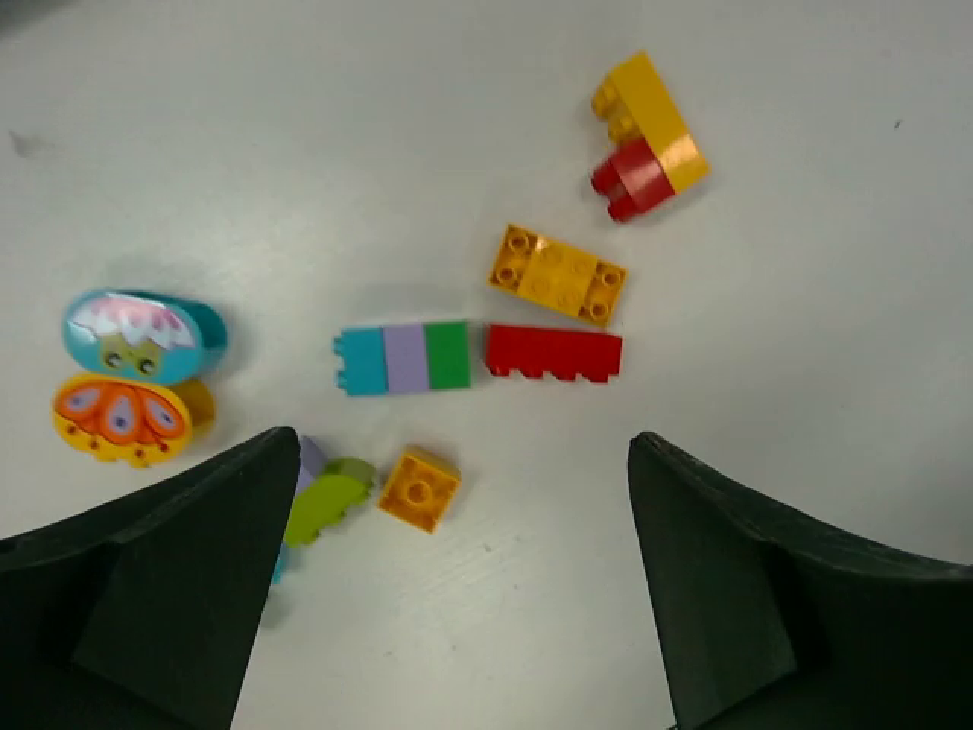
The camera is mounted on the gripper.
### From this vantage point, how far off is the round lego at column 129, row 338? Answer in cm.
About 26.5 cm from the camera.

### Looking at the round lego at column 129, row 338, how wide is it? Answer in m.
It's about 0.040 m across.

